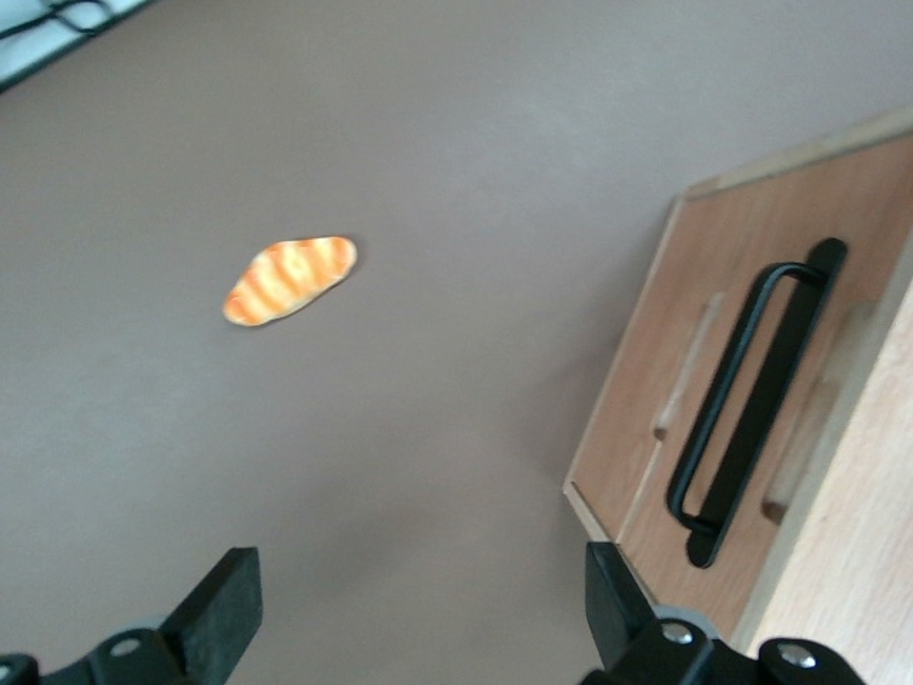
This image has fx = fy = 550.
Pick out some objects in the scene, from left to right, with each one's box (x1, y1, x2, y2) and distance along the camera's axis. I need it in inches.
orange striped bread toy: [223, 237, 357, 327]; 20.4 in
wooden cabinet: [565, 108, 913, 674]; 10.4 in

